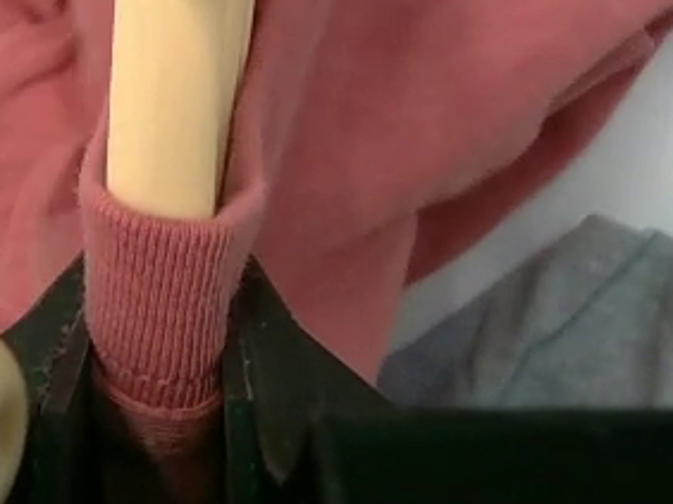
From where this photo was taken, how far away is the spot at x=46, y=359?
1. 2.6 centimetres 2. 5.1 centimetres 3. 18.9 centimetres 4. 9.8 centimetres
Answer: 4
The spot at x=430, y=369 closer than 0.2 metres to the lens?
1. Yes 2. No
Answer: 2
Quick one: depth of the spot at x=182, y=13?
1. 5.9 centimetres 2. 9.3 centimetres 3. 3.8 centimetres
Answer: 2
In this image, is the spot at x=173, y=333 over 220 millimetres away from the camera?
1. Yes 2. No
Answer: 2
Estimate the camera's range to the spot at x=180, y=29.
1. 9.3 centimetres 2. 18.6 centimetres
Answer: 1
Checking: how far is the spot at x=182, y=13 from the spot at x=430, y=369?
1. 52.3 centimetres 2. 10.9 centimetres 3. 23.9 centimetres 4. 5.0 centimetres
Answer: 3
